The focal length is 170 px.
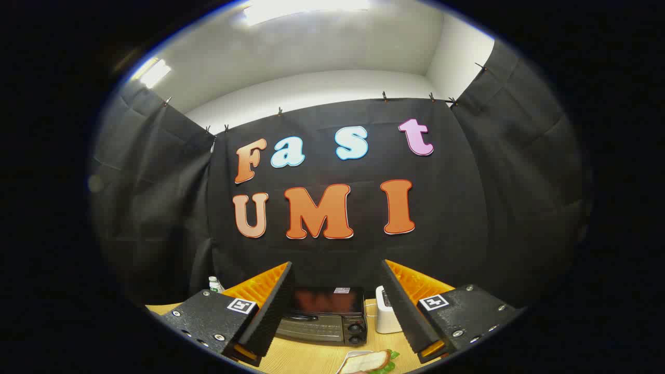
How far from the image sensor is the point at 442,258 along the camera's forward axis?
0.644 m

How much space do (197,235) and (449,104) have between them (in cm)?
207.1

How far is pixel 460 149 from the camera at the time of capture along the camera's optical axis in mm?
760

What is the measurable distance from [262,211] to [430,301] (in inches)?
36.26

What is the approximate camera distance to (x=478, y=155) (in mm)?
691

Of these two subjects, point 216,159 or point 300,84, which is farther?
point 300,84

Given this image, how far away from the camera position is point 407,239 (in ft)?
2.306

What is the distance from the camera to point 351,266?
0.710m

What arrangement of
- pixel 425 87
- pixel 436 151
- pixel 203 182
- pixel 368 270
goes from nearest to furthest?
pixel 368 270 → pixel 436 151 → pixel 203 182 → pixel 425 87

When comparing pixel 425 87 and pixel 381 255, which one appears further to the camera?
pixel 425 87

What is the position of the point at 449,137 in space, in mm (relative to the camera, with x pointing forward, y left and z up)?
(792, -665, 384)

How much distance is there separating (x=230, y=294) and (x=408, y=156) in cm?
90.4

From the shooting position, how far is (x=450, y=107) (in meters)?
0.874

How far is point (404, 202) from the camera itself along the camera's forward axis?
29.49 inches

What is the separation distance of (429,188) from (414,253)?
0.364 m

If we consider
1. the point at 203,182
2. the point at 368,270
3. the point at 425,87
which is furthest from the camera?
the point at 425,87

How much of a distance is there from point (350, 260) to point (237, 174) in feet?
2.977

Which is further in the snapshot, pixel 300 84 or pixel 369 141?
pixel 300 84

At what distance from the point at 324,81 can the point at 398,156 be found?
124.1cm

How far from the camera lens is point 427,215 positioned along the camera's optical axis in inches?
28.14

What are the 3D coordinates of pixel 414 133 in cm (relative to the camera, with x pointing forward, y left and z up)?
(83.9, -43.8, 39.6)

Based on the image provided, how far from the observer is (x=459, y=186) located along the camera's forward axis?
0.715 m

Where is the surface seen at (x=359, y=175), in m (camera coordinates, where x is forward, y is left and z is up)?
(0.818, -0.110, 0.102)
